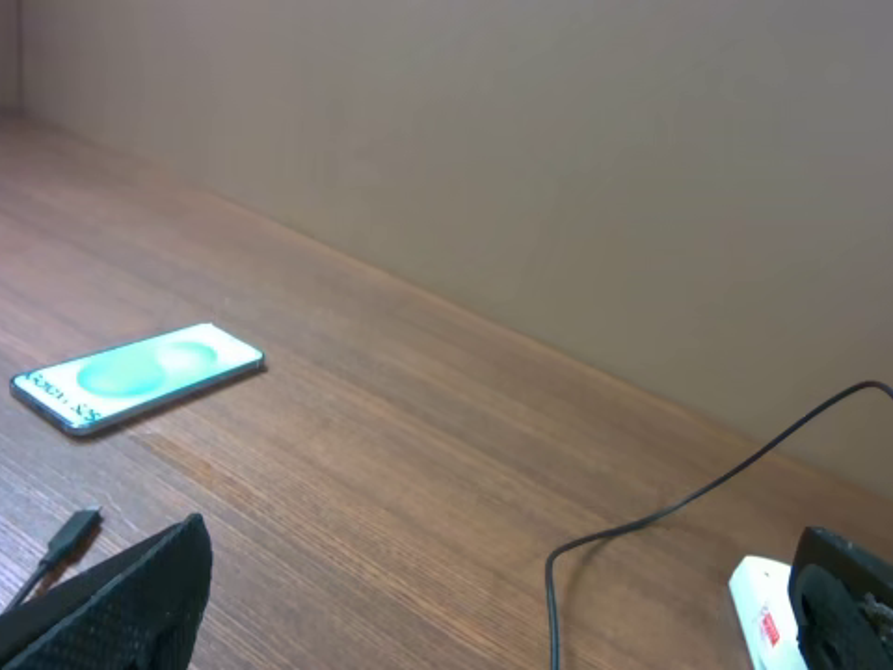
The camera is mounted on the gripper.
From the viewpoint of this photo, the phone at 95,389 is 37 cm away.
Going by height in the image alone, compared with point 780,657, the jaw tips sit higher.
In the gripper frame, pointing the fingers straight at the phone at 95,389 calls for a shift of 25 cm to the left and 12 cm down.
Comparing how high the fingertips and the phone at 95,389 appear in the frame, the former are lower.
